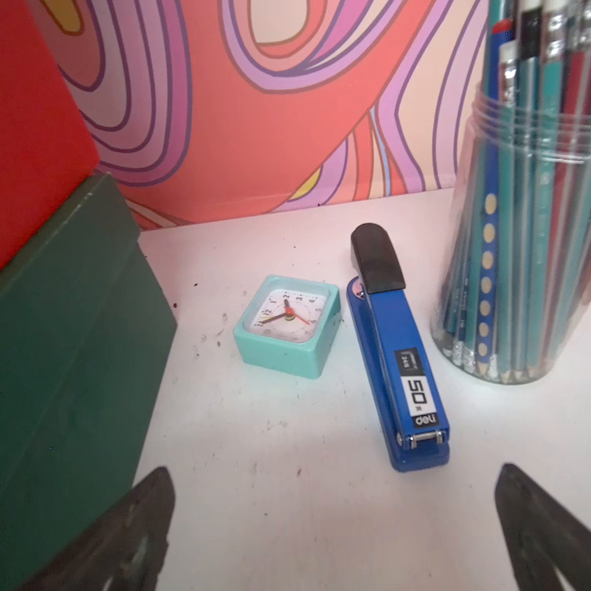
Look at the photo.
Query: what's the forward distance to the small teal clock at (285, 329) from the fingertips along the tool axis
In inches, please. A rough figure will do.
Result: ~5 inches
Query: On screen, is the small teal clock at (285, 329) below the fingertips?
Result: No
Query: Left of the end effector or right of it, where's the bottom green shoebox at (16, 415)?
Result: Left
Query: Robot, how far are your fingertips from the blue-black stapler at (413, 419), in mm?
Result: ~81 millimeters
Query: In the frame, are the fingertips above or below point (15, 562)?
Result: Above
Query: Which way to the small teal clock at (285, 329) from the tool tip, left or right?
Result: Left
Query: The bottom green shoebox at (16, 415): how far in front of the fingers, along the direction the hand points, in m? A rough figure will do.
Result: ~0.02 meters
